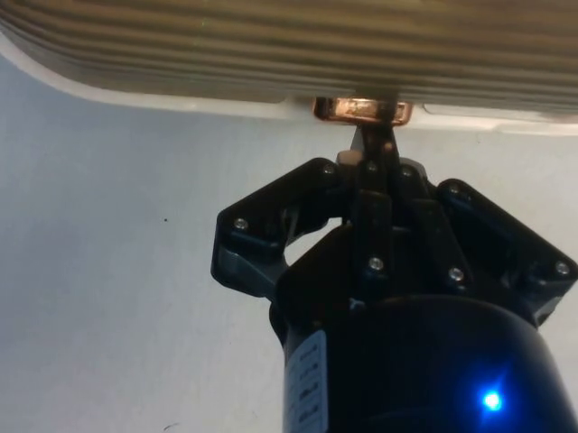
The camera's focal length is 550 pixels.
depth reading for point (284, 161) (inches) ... 16
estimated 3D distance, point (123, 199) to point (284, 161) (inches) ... 5
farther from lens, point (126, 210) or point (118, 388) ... point (118, 388)
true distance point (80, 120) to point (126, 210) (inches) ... 3
